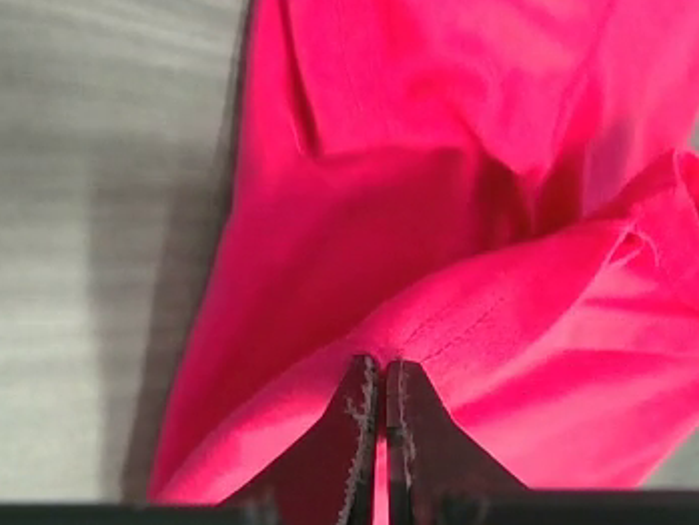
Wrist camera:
Depth of the spot at pixel (691, 449) from the viewer (centimeters)?
Answer:
43.2
How far does the camera sit from the spot at pixel (243, 141) (centimeters)?
Answer:
19.1
Can you tell how far the spot at pixel (227, 349) is from the camera (centimeters)?
Answer:
20.0
